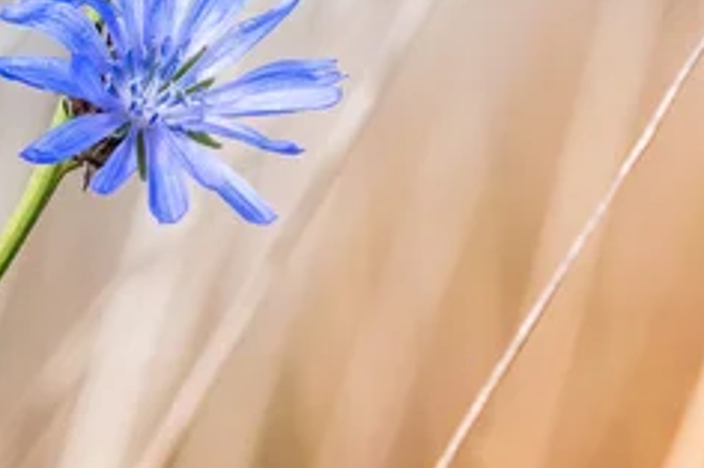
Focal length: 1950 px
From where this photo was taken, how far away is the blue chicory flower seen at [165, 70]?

Depth: 20.1 centimeters.

